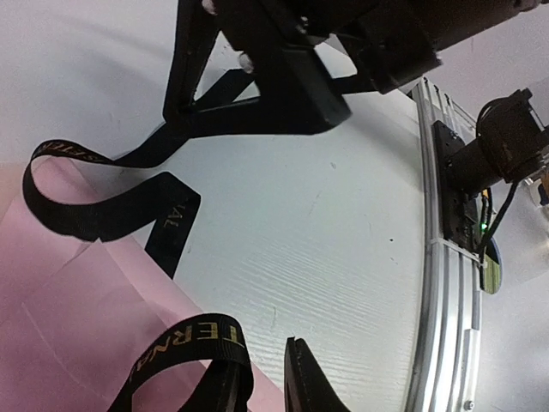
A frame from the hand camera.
**Check whether the distance from the camera to pixel x=379, y=102 exceeds 50 cm. Write 1 for yes and 0 for no.**
0

**How far is pixel x=391, y=210 from me, looking through this camera? (in cm) Answer in a sentence.**
Relative to the camera, pixel x=391, y=210 sits at a depth of 28.6 cm.

**Which of pixel x=411, y=336 and pixel x=466, y=201 is the camera farther from? Answer in a sentence.**
In this photo, of pixel x=411, y=336 and pixel x=466, y=201, the more distant one is pixel x=466, y=201.

**What's the front-to-back distance from pixel x=264, y=315 to pixel x=422, y=350, relative to the camera? (in cm) Answer in a sentence.**
Subtracting the depth of pixel x=264, y=315 from that of pixel x=422, y=350 gives 2.9 cm.

**Give me the range from the camera to pixel x=159, y=167. (in cm) Answer in a sentence.**
As far as I can tell, pixel x=159, y=167 is 21.2 cm from the camera.

**Tell me the distance between pixel x=264, y=315 and pixel x=411, y=336. (in cm) Answer in a sentence.**
Measured in 3D, the distance from pixel x=264, y=315 to pixel x=411, y=336 is 14.9 cm.

